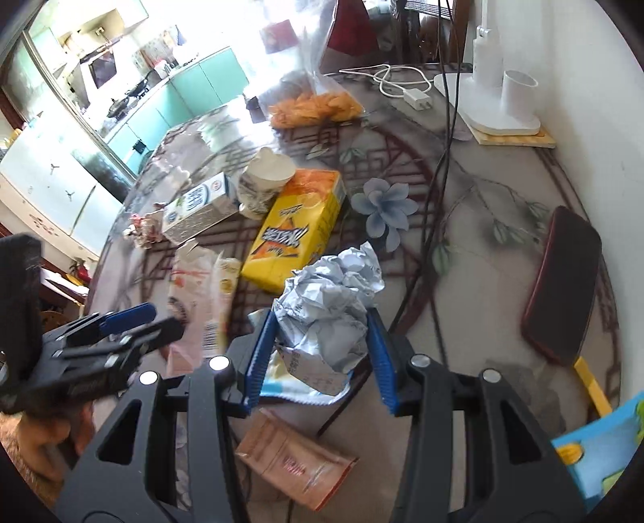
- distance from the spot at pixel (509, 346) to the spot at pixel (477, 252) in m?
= 0.094
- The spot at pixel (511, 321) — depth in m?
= 0.163
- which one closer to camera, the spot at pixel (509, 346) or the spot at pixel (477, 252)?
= spot at pixel (509, 346)
